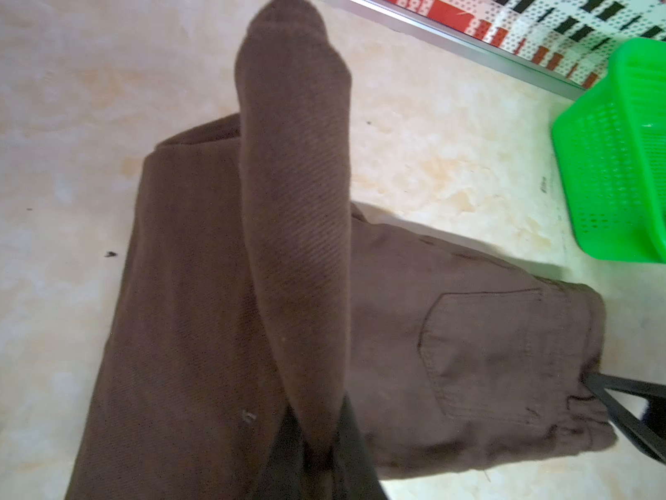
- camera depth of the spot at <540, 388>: 30.6 cm
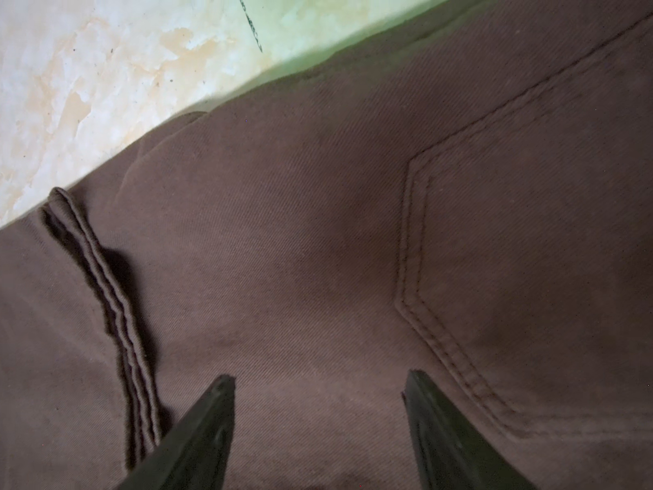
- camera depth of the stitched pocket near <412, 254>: 12.5 cm
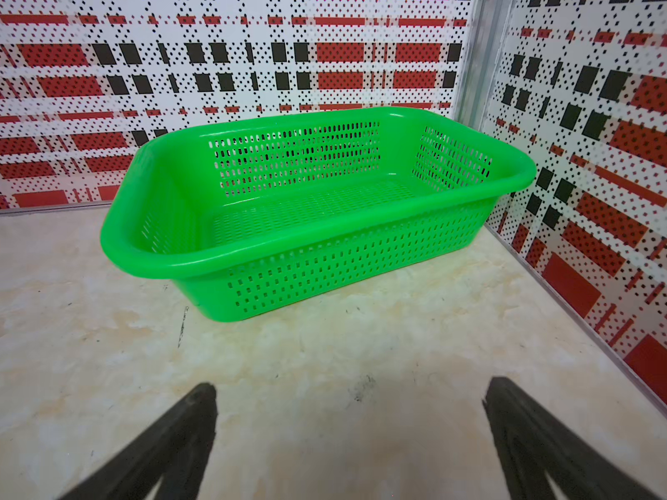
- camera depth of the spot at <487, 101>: 42.6 cm
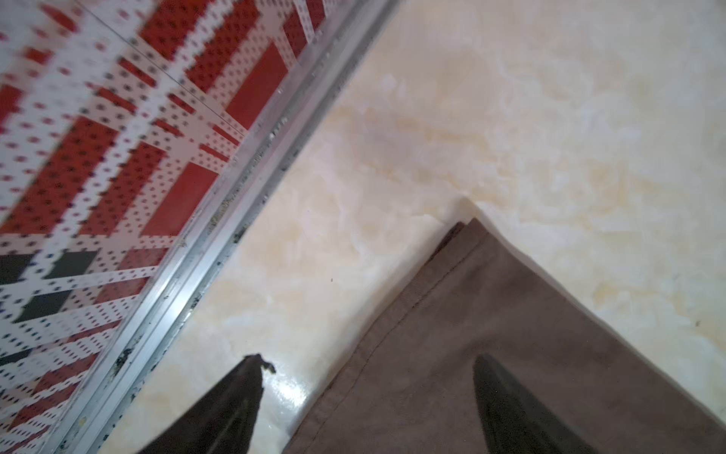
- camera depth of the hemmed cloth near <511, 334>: 18.9 cm
